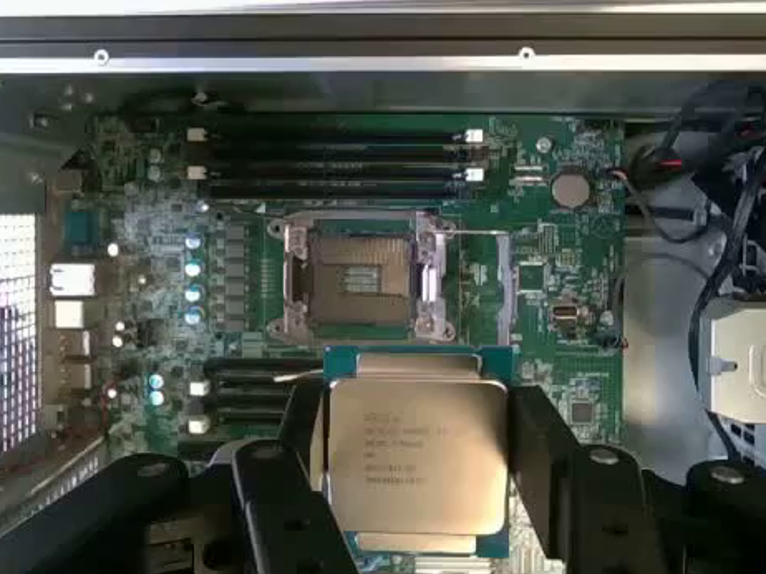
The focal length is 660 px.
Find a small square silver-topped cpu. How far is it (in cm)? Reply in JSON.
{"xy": [416, 445], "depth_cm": 13.4}
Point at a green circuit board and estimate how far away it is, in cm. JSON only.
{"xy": [534, 236], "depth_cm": 35.6}
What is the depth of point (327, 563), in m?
0.074
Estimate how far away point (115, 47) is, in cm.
21.1
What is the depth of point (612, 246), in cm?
35.4
